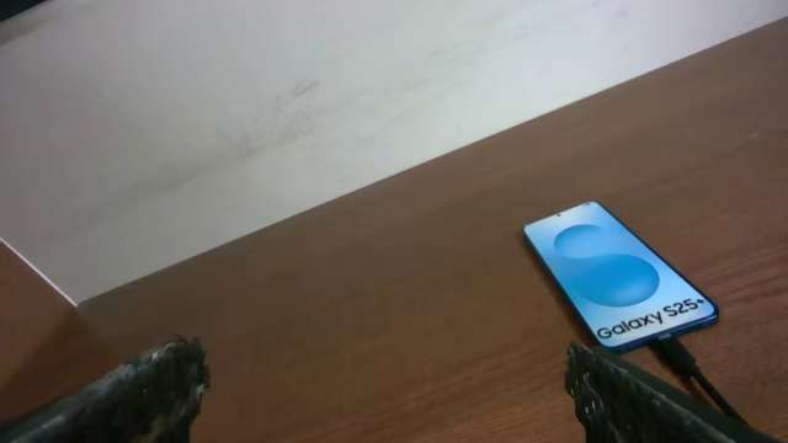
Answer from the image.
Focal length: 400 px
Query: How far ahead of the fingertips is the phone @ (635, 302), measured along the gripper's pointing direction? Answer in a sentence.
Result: Along the gripper's pointing direction, the phone @ (635, 302) lies ahead of the fingertips by 153 millimetres.
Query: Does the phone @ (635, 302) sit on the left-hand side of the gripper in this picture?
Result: No
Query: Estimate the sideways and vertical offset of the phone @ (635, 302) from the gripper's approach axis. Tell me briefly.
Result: The gripper should go 168 millimetres right and 99 millimetres down.
